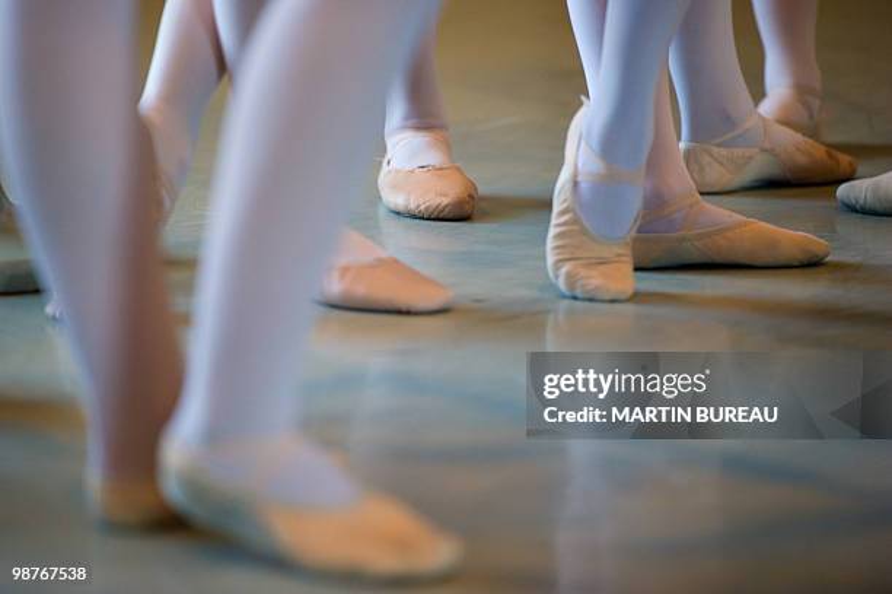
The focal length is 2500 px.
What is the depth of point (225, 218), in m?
1.80
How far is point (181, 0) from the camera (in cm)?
268.4
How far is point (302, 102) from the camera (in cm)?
179.6
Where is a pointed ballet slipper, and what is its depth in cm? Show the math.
Location: (314, 527)
Edge pixels: (165, 489), (456, 565)
Size in pixels = sqrt((456 - 165)^2 + (565 - 489)^2) = 301 px
Real size: about 22.0 cm
Depth = focal length * real size / size in pixels = 2500 * 22.0 / 301 = 182.7 cm
